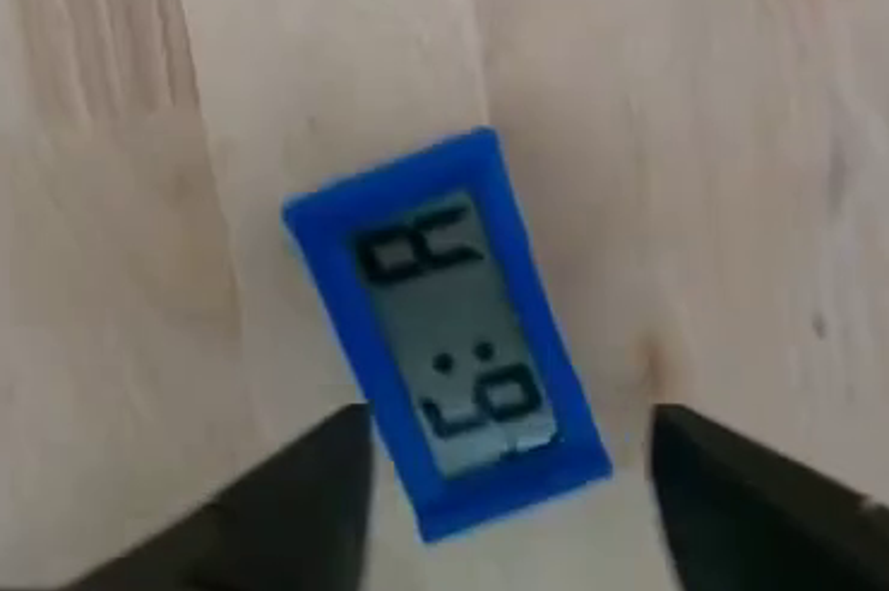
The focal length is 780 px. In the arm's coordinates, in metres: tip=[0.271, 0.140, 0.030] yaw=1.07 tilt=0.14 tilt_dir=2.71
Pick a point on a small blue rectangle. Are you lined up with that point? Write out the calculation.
Small blue rectangle: pixel (414, 239)
Spot straight below the gripper: (504, 398)
Error right in the picture ≈ -0.014 m
Error up in the picture ≈ 0.025 m
Picture right, in the arm's axes = (cos(yaw), sin(yaw)) = (cos(1.07), sin(1.07)) = (0.480, 0.877)
Picture up, in the arm's axes = (-sin(yaw), cos(yaw)) = (-0.877, 0.480)
Move = error right × picture right + error up × picture up = -0.014 × (0.480, 0.877) + 0.025 × (-0.877, 0.480) = (-0.029, 0.000) m
Target = tip + move = (0.271, 0.140) + (-0.029, 0.000) = (0.242, 0.140) m
Length of the move = √((-0.029)² + 0.000²) = 0.029 m
Lined up (within 0.02 m)? 0.029 ≥ 0.02, so no
